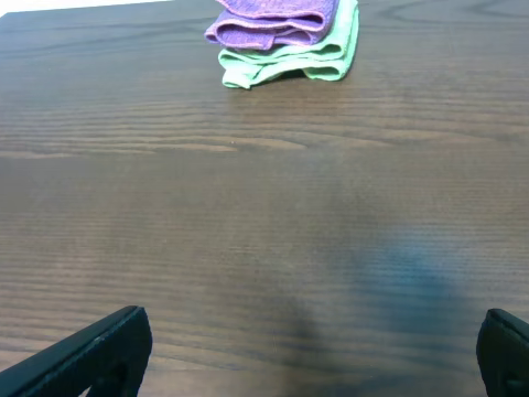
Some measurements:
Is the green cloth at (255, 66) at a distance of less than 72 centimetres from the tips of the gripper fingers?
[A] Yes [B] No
[A] Yes
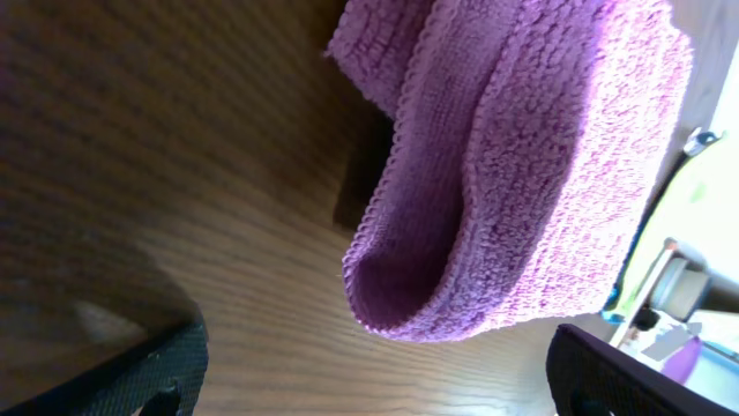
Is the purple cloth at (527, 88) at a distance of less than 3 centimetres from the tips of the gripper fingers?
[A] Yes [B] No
[B] No
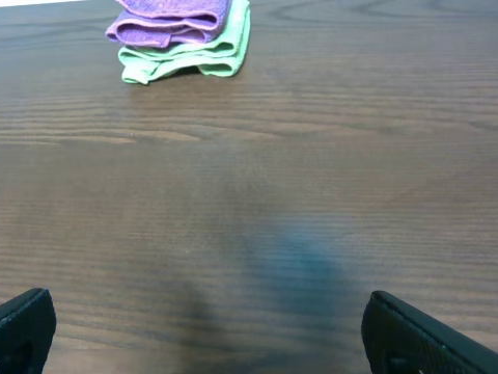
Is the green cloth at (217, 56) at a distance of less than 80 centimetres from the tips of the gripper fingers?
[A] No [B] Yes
[B] Yes
